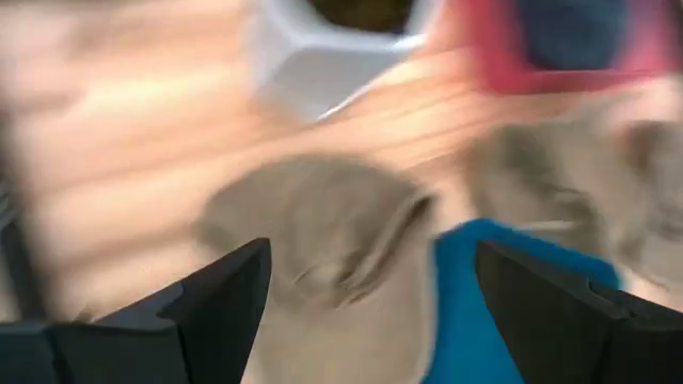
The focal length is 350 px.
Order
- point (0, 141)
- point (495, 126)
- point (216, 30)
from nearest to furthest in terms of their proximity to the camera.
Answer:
1. point (0, 141)
2. point (216, 30)
3. point (495, 126)

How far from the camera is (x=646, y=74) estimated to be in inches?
17.58

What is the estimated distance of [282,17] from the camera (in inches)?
8.13

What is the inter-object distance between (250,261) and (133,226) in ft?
0.830

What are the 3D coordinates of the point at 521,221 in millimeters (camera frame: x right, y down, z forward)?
(198, 29, 386)

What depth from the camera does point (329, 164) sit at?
344 millimetres

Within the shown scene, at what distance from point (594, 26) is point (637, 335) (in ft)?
1.333

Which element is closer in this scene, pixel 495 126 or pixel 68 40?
pixel 68 40

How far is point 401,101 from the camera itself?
0.380 meters

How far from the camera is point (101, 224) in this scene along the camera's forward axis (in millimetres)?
281

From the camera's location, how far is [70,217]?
276mm

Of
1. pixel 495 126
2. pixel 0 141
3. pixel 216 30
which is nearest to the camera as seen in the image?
pixel 0 141

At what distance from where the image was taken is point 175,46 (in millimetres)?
321

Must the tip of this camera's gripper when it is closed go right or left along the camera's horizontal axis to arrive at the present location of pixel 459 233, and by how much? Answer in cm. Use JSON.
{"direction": "right", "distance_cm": 9.6}

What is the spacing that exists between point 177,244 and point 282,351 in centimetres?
13.0

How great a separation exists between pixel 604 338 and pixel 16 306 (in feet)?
1.122

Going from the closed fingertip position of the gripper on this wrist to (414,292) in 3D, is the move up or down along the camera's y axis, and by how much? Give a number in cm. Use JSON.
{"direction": "down", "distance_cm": 6.8}

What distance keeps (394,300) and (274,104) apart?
0.218 m

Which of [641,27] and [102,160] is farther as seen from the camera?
[641,27]

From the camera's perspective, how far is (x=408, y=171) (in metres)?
0.366

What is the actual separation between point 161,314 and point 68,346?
2.4 centimetres

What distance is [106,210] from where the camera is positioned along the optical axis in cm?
28.4

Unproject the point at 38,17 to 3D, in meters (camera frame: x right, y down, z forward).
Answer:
(-0.261, -0.152, 0.293)

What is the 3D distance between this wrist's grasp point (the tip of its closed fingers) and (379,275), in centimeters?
21.5

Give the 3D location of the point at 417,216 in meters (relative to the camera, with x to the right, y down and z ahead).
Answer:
(0.070, 0.020, 0.333)

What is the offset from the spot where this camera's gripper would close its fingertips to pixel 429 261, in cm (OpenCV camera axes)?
(6.7, 4.1, 20.4)

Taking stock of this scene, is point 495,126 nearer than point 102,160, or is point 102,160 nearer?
point 102,160
